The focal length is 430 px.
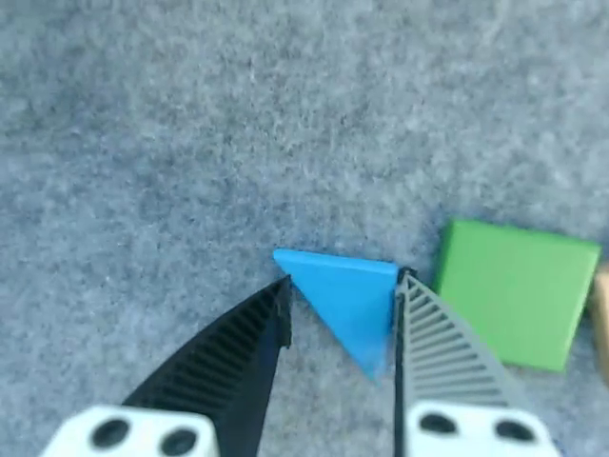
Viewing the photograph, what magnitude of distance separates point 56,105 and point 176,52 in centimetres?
4.0

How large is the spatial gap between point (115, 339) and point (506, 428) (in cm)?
11.4

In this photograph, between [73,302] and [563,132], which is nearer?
[563,132]

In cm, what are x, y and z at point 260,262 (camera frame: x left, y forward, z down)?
(1.3, 12.6, 1.0)

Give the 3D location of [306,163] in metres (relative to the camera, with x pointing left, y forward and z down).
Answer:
(-0.001, 0.119, -0.018)

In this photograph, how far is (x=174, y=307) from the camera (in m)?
0.132

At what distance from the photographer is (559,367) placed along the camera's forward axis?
10.8 centimetres

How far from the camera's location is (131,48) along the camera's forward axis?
122mm

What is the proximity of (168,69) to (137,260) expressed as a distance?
0.057 m

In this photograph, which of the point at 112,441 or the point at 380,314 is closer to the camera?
the point at 112,441

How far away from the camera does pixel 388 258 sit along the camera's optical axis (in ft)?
0.395

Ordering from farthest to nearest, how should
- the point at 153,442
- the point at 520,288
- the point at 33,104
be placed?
the point at 33,104 > the point at 520,288 > the point at 153,442

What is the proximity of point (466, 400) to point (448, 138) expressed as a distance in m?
0.066

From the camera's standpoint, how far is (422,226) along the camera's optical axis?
0.386 ft

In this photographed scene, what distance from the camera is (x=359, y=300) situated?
11.8 cm

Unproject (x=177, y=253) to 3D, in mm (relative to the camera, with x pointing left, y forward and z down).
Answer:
(38, 129, 8)

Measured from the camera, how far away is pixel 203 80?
12.0 centimetres

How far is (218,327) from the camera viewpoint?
101 mm

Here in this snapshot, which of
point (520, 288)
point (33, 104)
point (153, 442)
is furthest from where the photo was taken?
point (33, 104)

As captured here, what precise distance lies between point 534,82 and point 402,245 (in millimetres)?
53

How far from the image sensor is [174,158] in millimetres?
125

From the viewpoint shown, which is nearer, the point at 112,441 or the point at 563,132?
the point at 112,441

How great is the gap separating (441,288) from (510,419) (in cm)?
4.1
